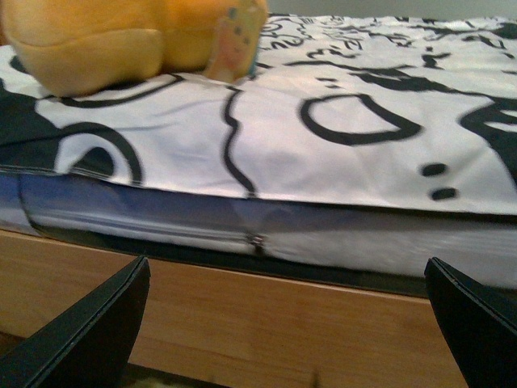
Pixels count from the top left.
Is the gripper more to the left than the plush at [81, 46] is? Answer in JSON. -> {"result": false}
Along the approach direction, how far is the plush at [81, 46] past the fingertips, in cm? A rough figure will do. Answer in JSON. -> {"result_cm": 18}
